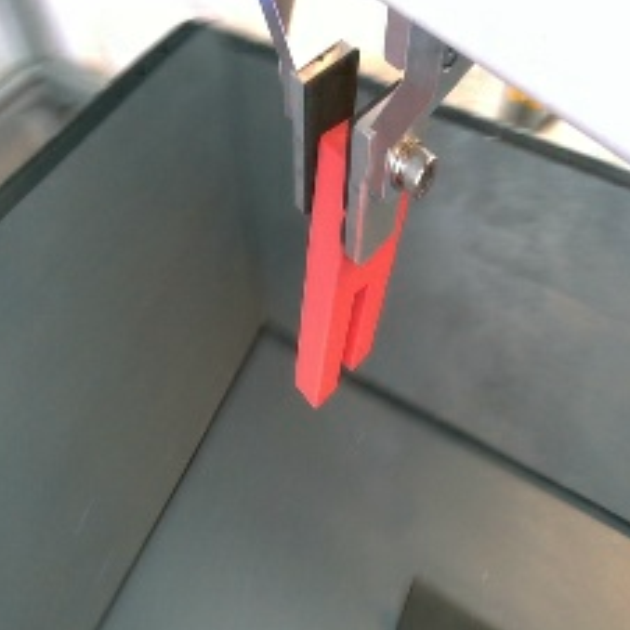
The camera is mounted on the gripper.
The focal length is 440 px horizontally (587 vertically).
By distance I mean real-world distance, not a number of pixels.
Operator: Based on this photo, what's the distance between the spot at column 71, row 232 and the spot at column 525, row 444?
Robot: roughly 0.411 metres
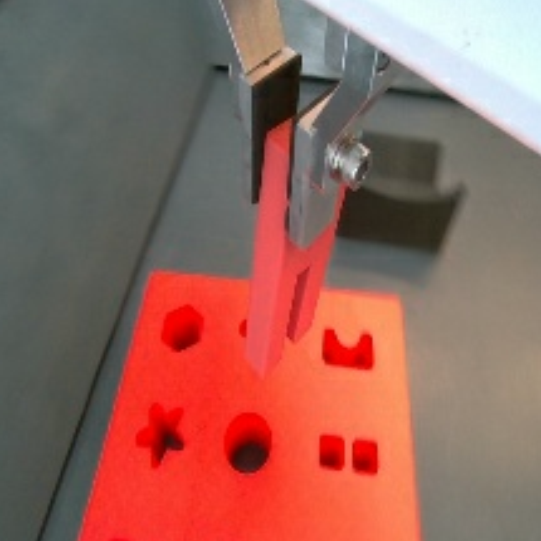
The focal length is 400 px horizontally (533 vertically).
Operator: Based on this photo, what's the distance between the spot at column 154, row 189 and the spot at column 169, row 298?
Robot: roughly 0.155 metres
